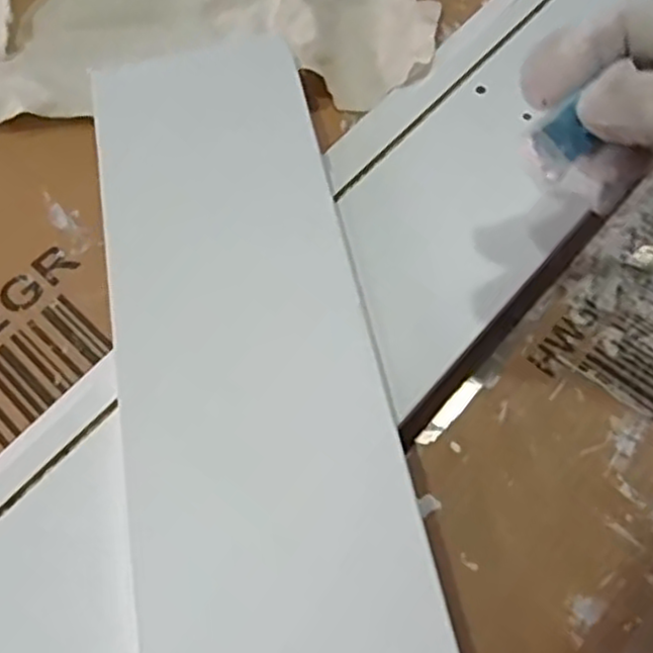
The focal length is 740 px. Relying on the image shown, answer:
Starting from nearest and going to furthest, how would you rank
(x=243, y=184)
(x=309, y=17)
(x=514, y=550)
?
(x=514, y=550) < (x=243, y=184) < (x=309, y=17)

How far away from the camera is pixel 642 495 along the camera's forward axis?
0.360 m

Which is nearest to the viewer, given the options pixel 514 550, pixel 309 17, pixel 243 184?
pixel 514 550

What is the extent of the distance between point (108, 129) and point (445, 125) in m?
0.191

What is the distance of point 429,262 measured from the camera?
372mm

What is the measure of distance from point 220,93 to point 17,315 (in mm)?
172

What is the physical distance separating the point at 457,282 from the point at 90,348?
20.1cm

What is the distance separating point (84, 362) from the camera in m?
0.398

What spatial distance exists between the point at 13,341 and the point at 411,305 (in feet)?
0.723

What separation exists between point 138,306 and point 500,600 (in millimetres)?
215

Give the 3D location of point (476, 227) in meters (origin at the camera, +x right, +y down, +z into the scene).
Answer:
(0.077, -0.052, 0.383)

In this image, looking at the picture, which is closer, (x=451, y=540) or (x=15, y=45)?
(x=451, y=540)

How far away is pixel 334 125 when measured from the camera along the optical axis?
46.2 cm

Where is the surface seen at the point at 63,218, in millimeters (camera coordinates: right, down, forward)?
(-161, -66, 438)

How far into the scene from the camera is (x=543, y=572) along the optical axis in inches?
13.61

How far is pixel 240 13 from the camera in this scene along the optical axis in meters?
0.492

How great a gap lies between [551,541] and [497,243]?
14.5 cm

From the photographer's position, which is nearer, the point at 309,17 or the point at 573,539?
the point at 573,539

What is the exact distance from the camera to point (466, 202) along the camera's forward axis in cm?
39.1

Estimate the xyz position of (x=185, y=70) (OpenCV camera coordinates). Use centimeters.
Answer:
(-8.4, -15.3, 42.5)

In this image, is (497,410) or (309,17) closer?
(497,410)

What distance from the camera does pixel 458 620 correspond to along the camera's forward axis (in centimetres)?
33.8

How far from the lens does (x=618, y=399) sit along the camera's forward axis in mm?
380
